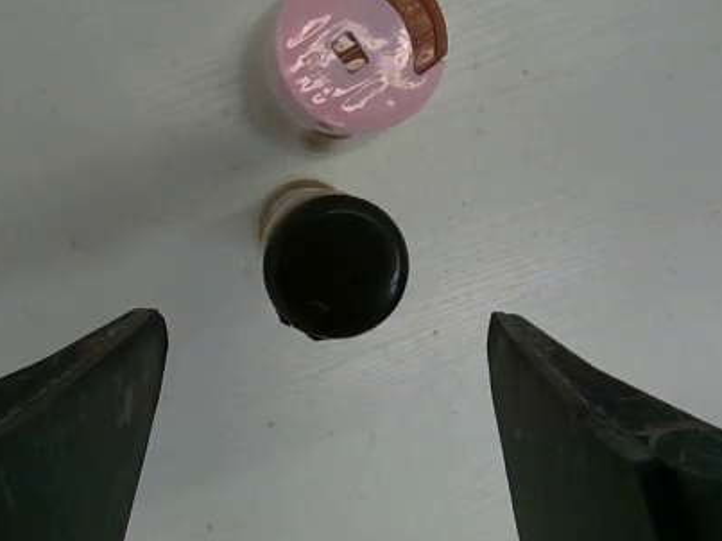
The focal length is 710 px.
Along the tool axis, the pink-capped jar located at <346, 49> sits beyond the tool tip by 77 millimetres.
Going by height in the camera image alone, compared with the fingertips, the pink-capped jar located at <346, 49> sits higher.
